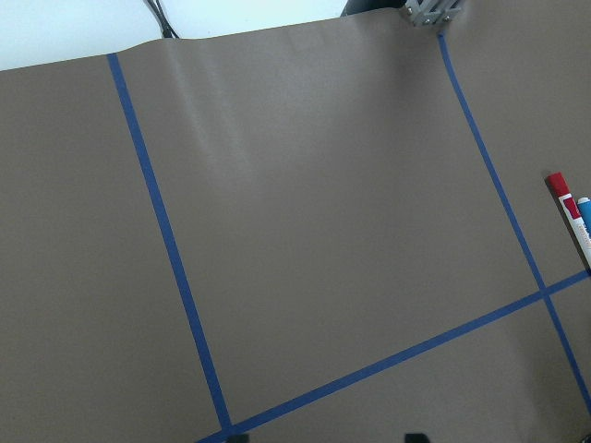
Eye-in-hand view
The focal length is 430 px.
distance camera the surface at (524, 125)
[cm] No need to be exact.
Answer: About 57 cm
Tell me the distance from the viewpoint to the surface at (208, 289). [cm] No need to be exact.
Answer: About 42 cm
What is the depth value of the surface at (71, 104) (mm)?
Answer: About 429 mm
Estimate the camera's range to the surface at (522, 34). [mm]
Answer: About 603 mm
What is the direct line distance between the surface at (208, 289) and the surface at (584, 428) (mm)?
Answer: About 463 mm
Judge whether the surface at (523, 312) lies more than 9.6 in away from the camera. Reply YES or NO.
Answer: YES
